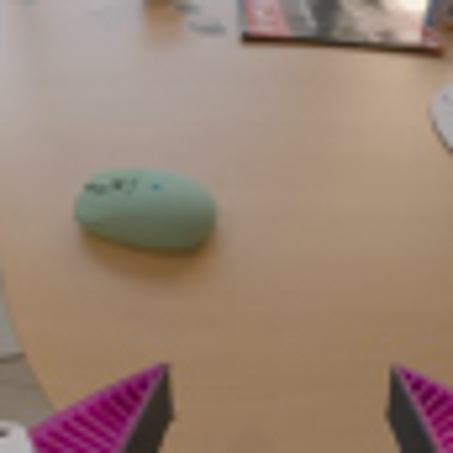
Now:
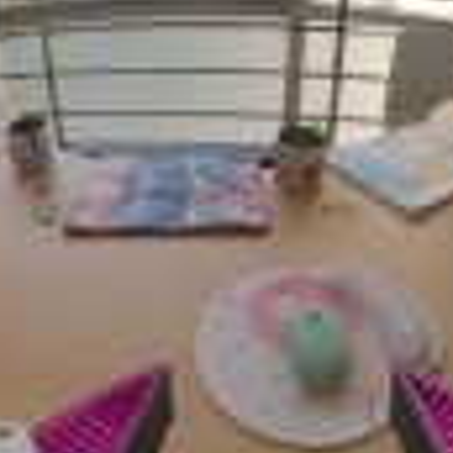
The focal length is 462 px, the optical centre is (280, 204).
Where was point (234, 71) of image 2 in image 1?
out of view
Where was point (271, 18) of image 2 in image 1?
out of view
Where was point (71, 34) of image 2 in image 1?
out of view
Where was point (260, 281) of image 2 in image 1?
out of view
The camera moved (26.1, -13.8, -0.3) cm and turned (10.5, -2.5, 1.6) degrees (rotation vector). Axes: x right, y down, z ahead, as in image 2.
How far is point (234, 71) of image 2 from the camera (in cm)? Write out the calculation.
In image 1: out of view, so can't triangulate
Depth ≈ 196.7 cm
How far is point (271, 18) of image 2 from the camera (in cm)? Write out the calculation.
In image 1: out of view, so can't triangulate
Depth ≈ 188.6 cm
